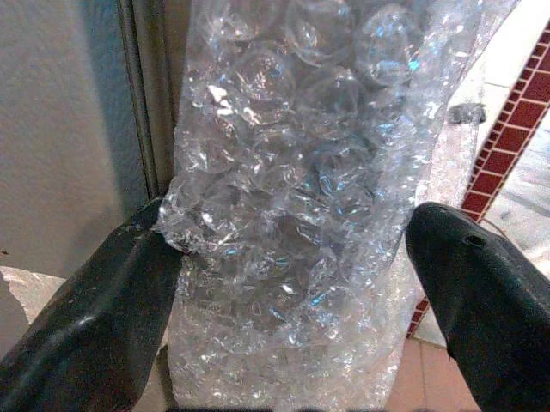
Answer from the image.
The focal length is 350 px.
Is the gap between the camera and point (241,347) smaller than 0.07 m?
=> No.
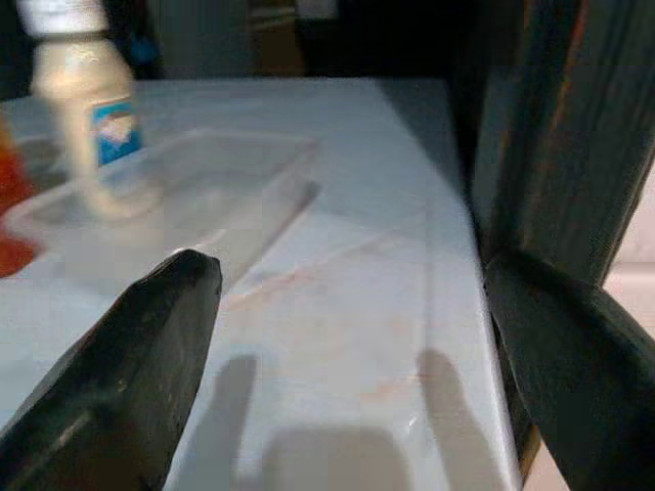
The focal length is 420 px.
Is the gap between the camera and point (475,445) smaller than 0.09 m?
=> No.
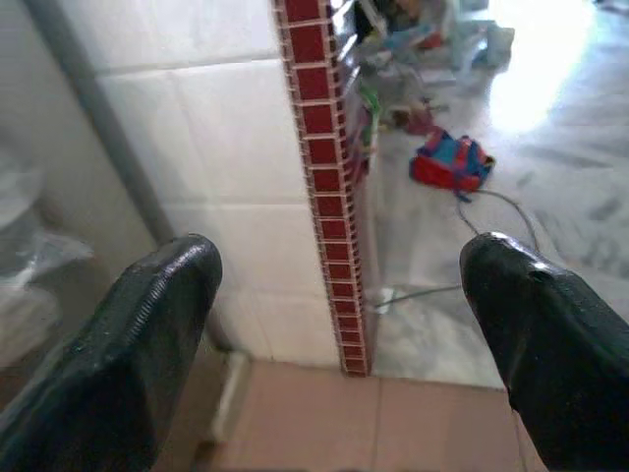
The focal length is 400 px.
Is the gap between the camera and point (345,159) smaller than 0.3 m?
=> No.
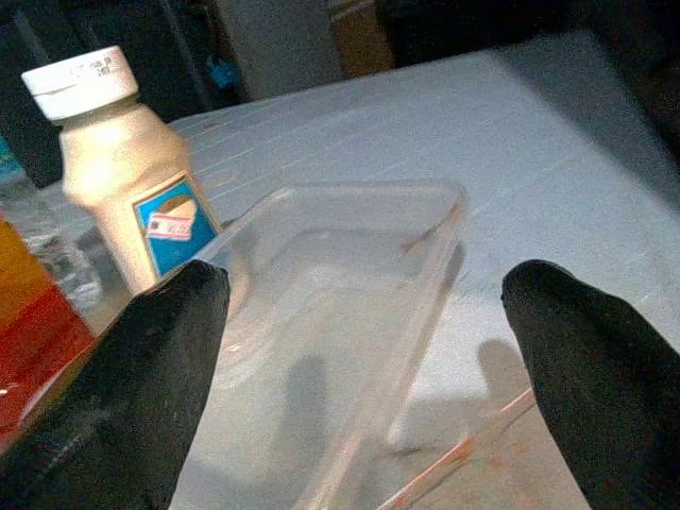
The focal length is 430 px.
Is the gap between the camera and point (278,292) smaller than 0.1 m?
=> No.
